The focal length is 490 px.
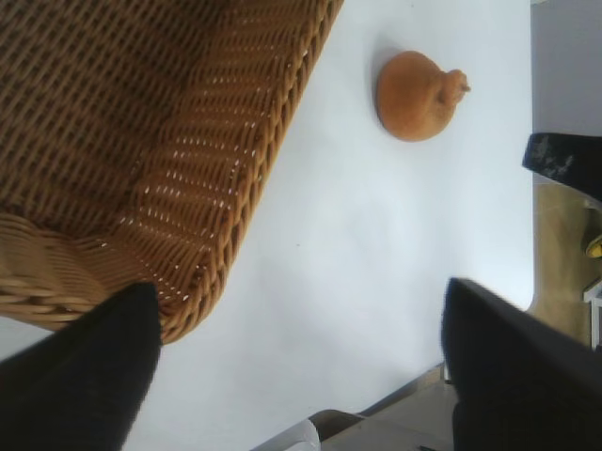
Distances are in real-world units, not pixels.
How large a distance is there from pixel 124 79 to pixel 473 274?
0.480 metres

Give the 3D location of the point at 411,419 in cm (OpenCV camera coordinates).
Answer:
(10.3, 20.5, 48.3)

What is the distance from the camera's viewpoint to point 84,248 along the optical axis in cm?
25.9

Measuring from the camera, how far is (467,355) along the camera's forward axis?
0.361ft

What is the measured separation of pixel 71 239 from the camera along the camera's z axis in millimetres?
261

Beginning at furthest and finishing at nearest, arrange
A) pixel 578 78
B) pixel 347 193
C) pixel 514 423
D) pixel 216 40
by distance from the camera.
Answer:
1. pixel 578 78
2. pixel 347 193
3. pixel 216 40
4. pixel 514 423

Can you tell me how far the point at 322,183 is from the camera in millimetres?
423

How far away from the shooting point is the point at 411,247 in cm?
51.8

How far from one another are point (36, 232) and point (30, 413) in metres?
0.202

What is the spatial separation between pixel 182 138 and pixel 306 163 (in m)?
0.141

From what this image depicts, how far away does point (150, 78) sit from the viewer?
0.291 metres

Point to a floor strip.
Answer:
(564, 255)

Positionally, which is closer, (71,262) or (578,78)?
(71,262)

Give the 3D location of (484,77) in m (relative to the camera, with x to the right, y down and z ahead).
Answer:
(0.219, -0.167, 0.602)

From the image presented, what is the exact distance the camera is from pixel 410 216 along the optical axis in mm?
513

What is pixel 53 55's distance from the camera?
0.254m

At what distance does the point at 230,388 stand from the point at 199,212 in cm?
17.7

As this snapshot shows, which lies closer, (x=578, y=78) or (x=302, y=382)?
(x=302, y=382)
